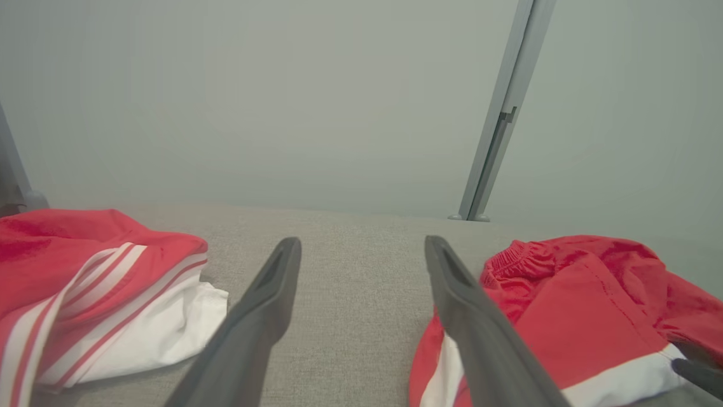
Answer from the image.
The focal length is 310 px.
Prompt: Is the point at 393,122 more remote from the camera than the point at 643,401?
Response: Yes

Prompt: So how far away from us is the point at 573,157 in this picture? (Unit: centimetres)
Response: 71

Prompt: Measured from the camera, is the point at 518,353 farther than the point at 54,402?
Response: No

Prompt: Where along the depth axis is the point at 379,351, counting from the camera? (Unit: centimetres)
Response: 22

